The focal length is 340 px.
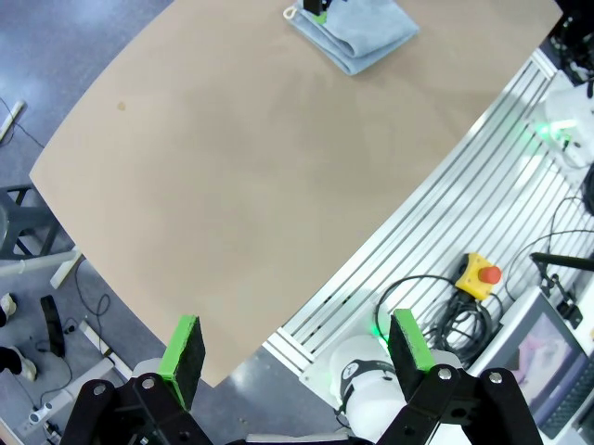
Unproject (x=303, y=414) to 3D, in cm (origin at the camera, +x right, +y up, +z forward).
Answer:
(4.3, -90.2, 147.3)

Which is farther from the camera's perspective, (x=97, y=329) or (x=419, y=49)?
(x=97, y=329)

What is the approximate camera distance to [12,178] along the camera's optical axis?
1475 mm

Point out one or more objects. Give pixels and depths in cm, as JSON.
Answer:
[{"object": "yellow stop button", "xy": [479, 276], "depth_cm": 62.3}, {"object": "towel", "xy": [357, 33], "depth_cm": 53.9}]

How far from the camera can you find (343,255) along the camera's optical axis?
1.826 feet

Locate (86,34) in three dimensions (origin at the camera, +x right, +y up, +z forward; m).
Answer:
(-1.183, 1.109, 1.422)

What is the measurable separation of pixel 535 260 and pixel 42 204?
6.811ft

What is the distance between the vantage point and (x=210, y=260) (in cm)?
56.4

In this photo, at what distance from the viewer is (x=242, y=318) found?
56.6cm

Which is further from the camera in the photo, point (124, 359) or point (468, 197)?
point (124, 359)

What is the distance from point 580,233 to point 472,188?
389 mm

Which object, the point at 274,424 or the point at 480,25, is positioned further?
the point at 274,424

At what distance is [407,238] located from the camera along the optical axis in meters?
0.69

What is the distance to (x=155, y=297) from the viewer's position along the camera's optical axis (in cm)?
56.9

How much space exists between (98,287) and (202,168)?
128.5 centimetres

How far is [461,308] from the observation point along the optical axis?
0.66 m

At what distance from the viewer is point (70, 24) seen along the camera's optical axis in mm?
1421

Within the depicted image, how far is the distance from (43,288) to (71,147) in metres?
1.41
